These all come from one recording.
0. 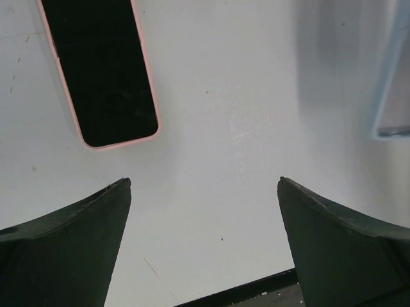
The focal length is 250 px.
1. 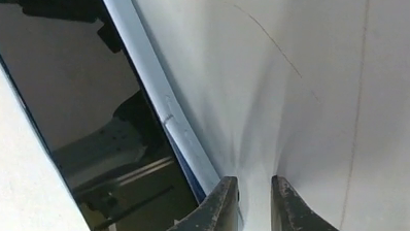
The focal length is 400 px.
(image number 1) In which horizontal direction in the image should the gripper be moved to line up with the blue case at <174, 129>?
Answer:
left
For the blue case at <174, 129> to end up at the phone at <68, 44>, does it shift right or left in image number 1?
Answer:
left
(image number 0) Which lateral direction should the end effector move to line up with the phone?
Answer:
left
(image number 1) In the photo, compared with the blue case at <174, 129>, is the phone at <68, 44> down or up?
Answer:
up
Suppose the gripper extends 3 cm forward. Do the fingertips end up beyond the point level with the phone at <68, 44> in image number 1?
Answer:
no
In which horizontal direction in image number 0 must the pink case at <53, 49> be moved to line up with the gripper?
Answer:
right
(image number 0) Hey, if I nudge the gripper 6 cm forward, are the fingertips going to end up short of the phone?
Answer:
yes
